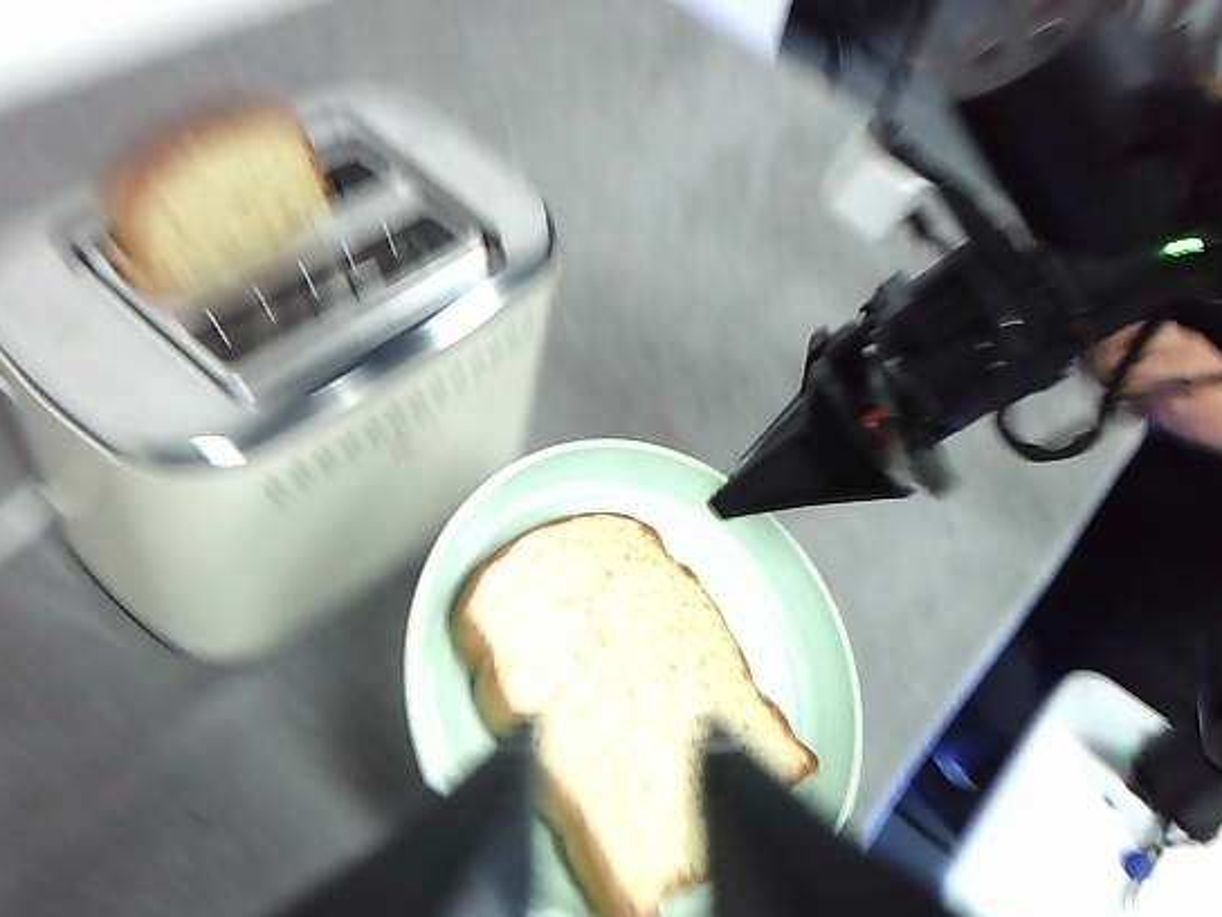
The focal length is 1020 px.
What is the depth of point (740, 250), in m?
0.82
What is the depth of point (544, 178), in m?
0.82
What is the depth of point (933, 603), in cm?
66.0
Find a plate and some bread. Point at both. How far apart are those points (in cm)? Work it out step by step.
Plate: pixel (769, 589), depth: about 47.3 cm
Bread: pixel (225, 185), depth: about 44.4 cm
Offset in the image plane: about 29.8 cm
Depth offset = 47.3 - 44.4 = 2.9 cm
Straight-line distance = sqrt(offset in the image plane^2 + depth offset^2) = sqrt(29.8^2 + 2.9^2) = 29.9 cm
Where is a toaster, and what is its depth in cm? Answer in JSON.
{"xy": [254, 448], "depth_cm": 41.0}
